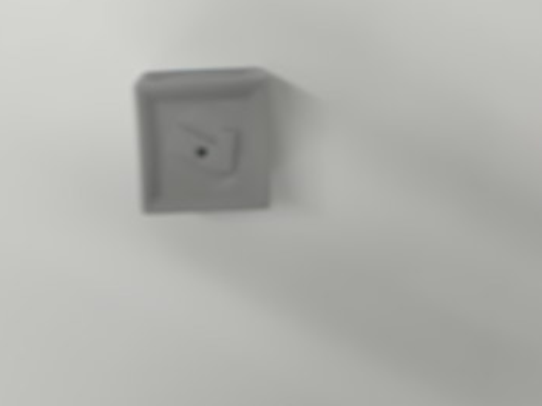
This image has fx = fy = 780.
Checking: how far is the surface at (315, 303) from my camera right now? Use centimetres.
39.5 cm
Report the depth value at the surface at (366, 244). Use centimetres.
39.0 cm
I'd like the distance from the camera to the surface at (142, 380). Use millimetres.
398 mm
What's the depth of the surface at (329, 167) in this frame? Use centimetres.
37.9 cm
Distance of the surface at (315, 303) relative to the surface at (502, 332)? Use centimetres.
9.6 cm
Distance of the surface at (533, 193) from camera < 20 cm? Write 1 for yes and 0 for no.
0
